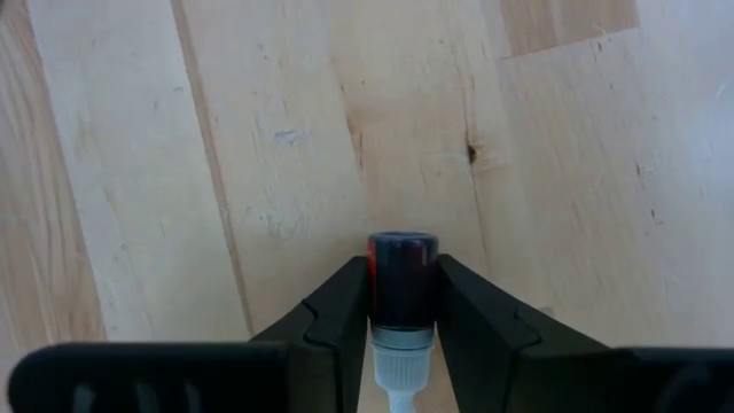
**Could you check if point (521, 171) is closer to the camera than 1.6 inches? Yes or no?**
No

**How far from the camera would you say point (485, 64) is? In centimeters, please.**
9.5 centimeters

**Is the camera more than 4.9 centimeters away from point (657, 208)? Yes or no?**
Yes

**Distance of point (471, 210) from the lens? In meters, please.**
0.097 meters

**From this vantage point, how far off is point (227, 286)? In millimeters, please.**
101 millimeters

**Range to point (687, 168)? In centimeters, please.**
9.5 centimeters

